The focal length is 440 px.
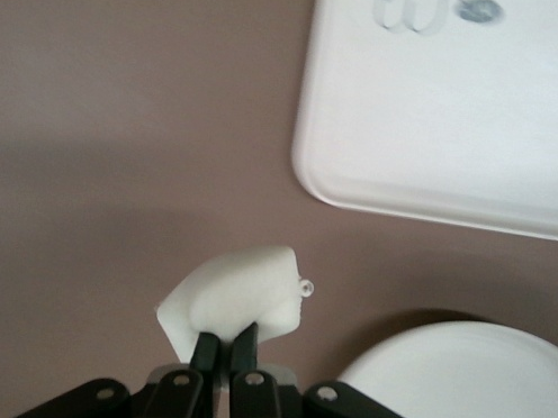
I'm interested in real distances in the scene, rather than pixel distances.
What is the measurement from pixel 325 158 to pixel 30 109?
8.38 inches

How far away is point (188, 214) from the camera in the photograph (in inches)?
12.16

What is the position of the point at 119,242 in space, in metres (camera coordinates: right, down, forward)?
(-0.117, 0.024, 0.314)

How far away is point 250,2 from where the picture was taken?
0.285 m

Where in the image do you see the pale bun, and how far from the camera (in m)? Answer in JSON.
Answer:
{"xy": [235, 297], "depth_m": 0.153}

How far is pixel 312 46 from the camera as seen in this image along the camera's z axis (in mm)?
287

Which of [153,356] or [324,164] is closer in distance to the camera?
[324,164]

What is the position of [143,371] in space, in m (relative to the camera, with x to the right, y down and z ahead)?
(-0.104, 0.124, 0.329)

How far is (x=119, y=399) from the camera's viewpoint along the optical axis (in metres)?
0.107

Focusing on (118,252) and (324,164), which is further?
(118,252)

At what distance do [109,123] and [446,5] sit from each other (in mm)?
237

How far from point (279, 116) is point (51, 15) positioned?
0.572 ft

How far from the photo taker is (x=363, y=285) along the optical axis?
312mm

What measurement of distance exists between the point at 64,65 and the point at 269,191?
6.67 inches

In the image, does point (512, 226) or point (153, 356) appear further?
point (153, 356)

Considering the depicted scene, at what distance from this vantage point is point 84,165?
30.6cm

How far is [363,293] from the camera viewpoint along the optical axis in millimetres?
313

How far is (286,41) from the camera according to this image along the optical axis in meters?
0.288
